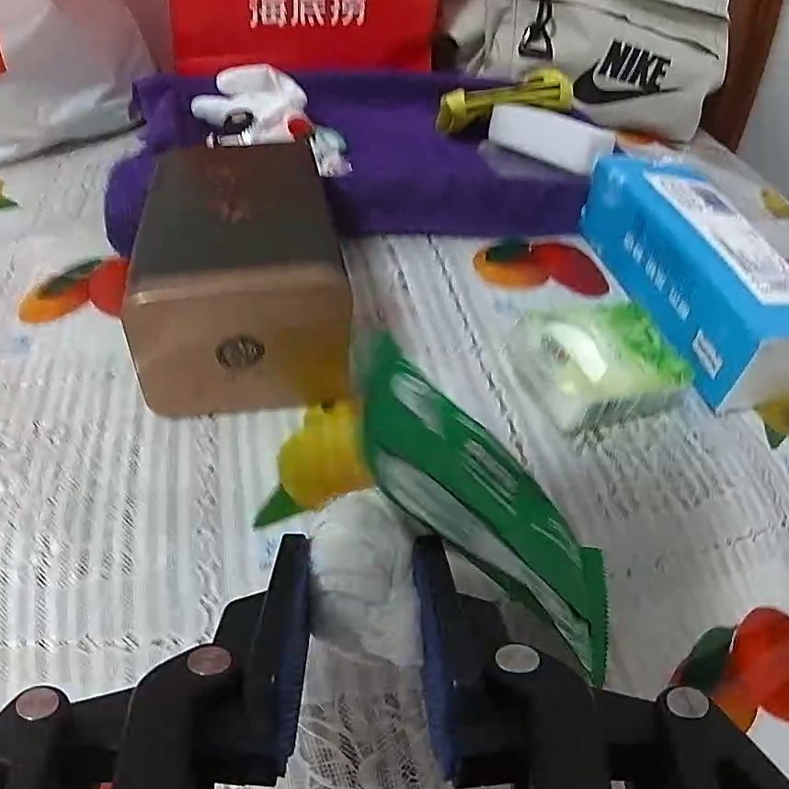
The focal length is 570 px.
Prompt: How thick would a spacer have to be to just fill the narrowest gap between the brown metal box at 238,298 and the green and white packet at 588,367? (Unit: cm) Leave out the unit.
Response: 7.5

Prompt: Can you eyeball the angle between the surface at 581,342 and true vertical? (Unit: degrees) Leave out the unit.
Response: 88

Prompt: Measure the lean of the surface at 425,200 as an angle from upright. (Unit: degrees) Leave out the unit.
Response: 11

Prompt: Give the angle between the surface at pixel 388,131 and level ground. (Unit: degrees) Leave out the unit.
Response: 1

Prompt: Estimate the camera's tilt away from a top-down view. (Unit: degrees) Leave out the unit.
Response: 42

